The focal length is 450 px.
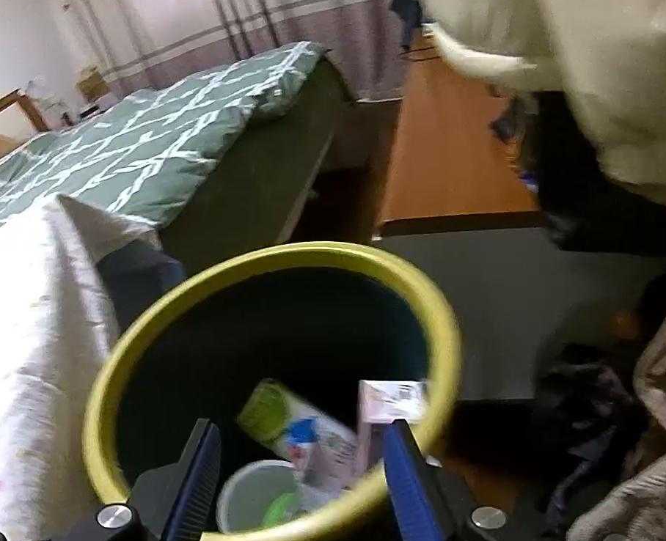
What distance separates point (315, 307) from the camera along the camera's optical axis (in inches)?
13.64

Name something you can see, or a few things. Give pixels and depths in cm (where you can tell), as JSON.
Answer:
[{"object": "bin", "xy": [118, 384], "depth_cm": 27.8}, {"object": "carton", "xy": [389, 406], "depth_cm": 27.7}, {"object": "green-labelled bottle", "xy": [279, 410], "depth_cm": 34.5}, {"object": "clear cup", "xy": [257, 494]}]

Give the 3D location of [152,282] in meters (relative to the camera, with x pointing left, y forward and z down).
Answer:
(0.242, 0.575, 0.013)

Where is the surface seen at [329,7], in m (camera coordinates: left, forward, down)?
(-0.008, 2.503, -1.670)

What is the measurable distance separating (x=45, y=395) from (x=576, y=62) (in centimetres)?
32.1

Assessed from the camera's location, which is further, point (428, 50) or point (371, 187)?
point (371, 187)

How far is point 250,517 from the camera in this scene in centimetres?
30.3

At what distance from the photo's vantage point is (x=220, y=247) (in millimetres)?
1022

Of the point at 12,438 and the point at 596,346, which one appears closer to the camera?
the point at 12,438

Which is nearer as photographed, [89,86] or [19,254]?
[19,254]

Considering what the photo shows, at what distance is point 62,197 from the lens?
0.45 meters

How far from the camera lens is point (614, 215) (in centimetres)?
29.5

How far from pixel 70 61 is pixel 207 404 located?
3.77 metres

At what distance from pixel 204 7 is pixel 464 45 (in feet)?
9.93

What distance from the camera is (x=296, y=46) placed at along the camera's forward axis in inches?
75.80

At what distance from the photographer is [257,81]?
1509 millimetres

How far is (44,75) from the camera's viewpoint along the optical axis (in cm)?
271.5

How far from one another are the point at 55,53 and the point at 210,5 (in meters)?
1.38
